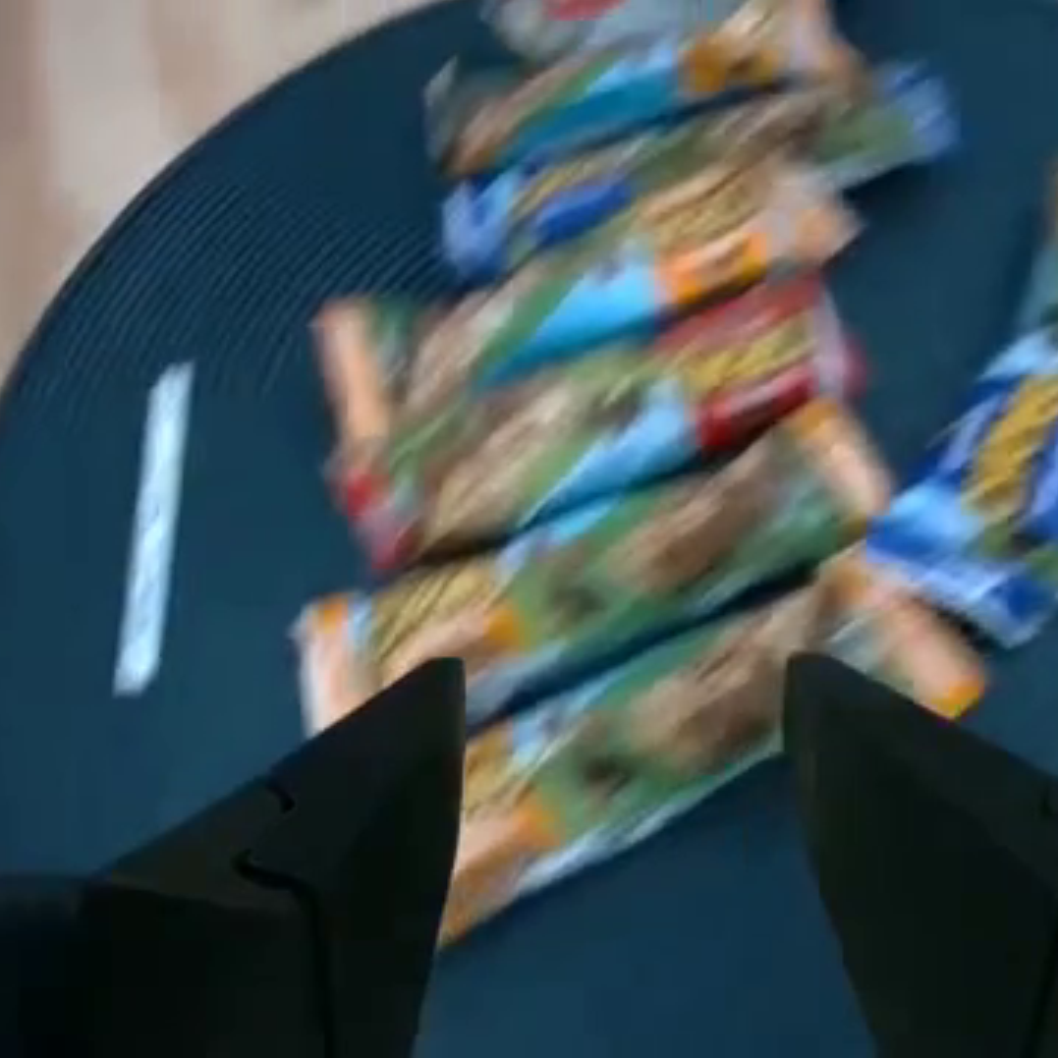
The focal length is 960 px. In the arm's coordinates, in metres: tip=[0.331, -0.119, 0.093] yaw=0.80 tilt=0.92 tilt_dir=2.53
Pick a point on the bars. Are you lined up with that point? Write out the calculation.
Bars: at (626, 440)
Where the gripper would land if it went straight down: (698, 882)
Gap right in the image ≈ -0.006 m
Gap up in the image ≈ 0.094 m
Image right, in the arm's axes = (cos(yaw), sin(yaw)) = (cos(0.80), sin(0.80)) = (0.697, 0.717)
Image up, in the arm's axes = (-sin(yaw), cos(yaw)) = (-0.717, 0.697)
Move = gap right × image right + gap up × image up = -0.006 × (0.697, 0.717) + 0.094 × (-0.717, 0.697) = (-0.072, 0.061) m
Target = tip + move = (0.331, -0.119) + (-0.072, 0.061) = (0.259, -0.058) m
Length of the move = √((-0.072)² + 0.061²) = 0.094 m
Lined up (within 0.02 m)? 0.094 ≥ 0.02, so no
